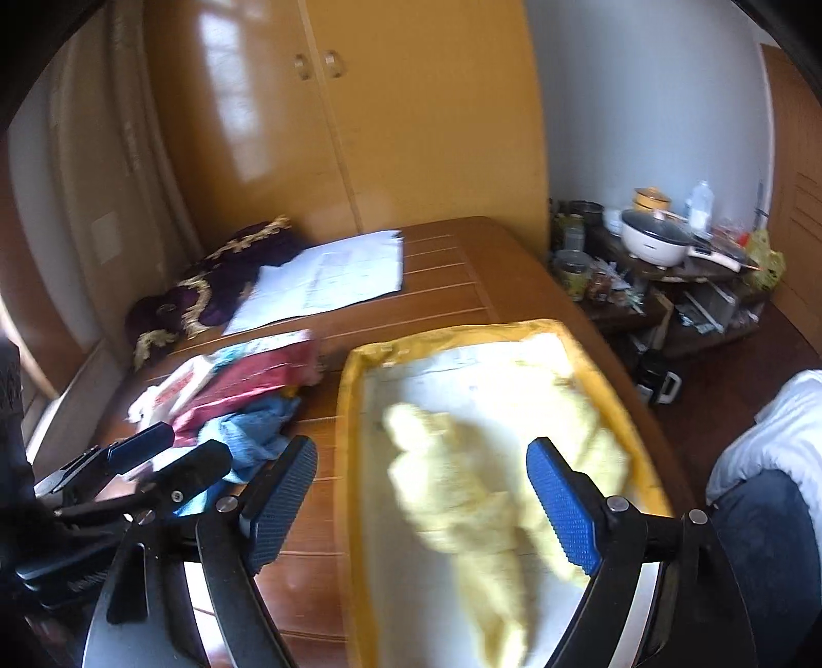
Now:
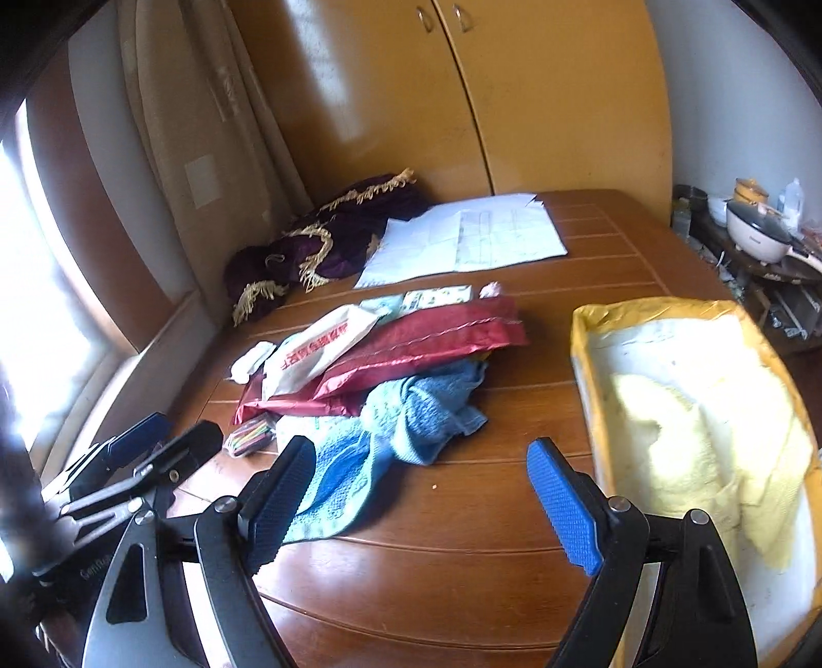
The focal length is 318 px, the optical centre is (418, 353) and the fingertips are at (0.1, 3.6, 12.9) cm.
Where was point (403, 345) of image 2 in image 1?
[224, 388]
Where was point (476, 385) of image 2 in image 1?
[285, 418]
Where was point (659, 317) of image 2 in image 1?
[454, 346]
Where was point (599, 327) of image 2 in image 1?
[384, 362]
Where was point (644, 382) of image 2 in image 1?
[407, 410]
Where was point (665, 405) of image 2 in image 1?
[415, 432]
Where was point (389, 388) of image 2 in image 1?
[212, 423]
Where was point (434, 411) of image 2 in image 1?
[241, 440]
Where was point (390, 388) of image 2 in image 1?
[213, 423]
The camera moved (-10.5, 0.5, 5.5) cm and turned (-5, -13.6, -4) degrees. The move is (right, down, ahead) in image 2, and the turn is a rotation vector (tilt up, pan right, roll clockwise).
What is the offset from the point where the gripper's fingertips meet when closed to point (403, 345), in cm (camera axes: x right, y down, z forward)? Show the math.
In image 1: (224, 388)
Lens distortion: too large to triangulate
Estimated depth ≈ 23.7 cm
Right of the camera = (x - centre x) · depth / focal length = (403 - 418) · 23.7 / 318 = -1.1 cm
Down from the camera = (y - centre y) · depth / focal length = (345 - 353) · 23.7 / 318 = -0.6 cm
Offset = (right, down, depth) - fingertips = (-1.1, -0.6, 23.7) - (0.1, 3.6, 12.9) = (-1.2, -4.2, 10.8) cm
Between the fingers? no
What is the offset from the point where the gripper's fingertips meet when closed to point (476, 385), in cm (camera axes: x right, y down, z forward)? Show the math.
In image 1: (285, 418)
Lens distortion: too large to triangulate
Estimated depth ≈ 24.8 cm
Right of the camera = (x - centre x) · depth / focal length = (476 - 418) · 24.8 / 318 = 4.5 cm
Down from the camera = (y - centre y) · depth / focal length = (385 - 353) · 24.8 / 318 = 2.5 cm
Offset = (right, down, depth) - fingertips = (4.5, 2.5, 24.8) - (0.1, 3.6, 12.9) = (4.4, -1.1, 11.9) cm
Between the fingers? no
